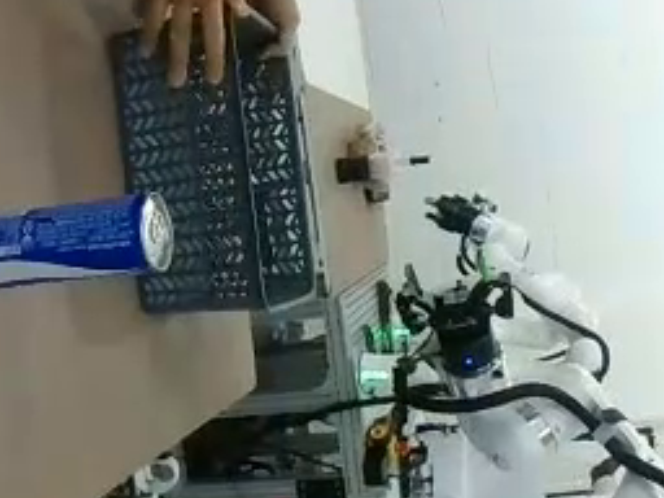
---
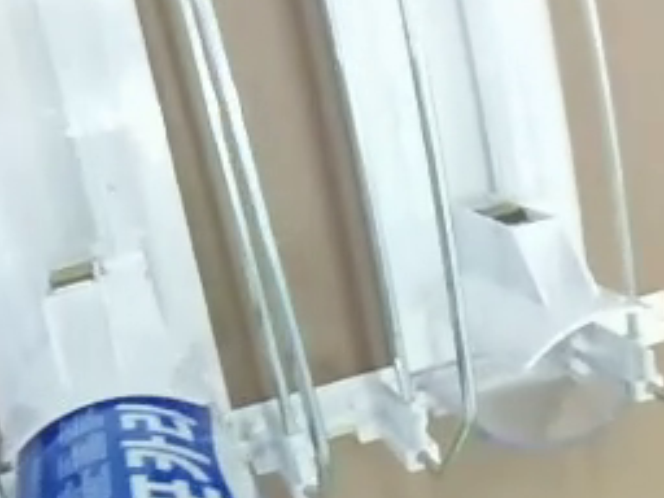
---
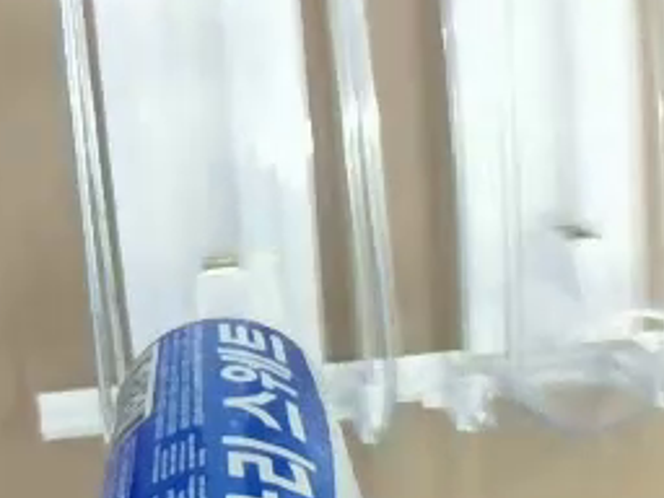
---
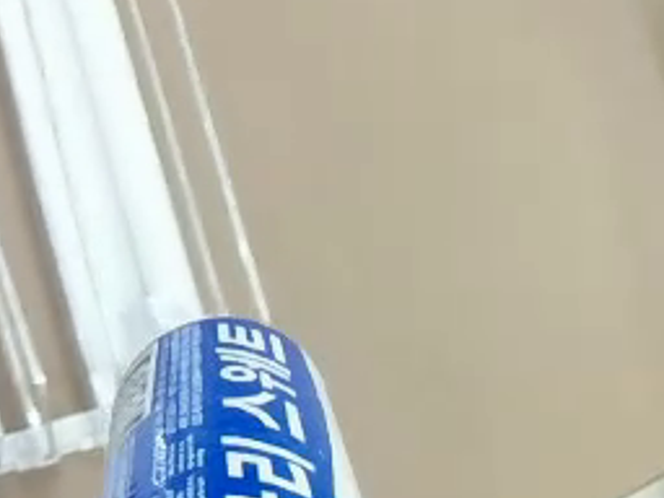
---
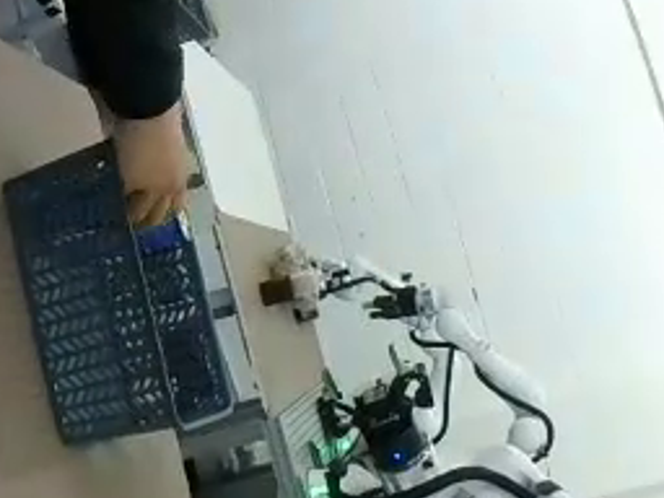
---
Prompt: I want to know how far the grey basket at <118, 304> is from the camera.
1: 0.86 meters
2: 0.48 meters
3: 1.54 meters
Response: 1

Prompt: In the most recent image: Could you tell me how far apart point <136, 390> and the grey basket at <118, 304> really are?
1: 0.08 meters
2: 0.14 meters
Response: 1

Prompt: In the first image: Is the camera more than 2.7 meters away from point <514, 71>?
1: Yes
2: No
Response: 1

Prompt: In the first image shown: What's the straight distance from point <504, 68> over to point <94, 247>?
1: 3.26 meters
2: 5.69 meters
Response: 1

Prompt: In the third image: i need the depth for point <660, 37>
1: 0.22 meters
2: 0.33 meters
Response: 2

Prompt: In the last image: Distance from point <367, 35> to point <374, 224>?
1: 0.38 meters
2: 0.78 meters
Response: 2

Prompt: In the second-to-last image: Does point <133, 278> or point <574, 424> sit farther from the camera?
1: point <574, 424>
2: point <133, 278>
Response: 1

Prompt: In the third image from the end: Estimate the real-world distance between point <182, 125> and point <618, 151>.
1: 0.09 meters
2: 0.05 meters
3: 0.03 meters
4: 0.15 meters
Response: 4

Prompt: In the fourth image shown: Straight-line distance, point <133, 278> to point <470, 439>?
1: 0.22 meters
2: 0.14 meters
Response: 1

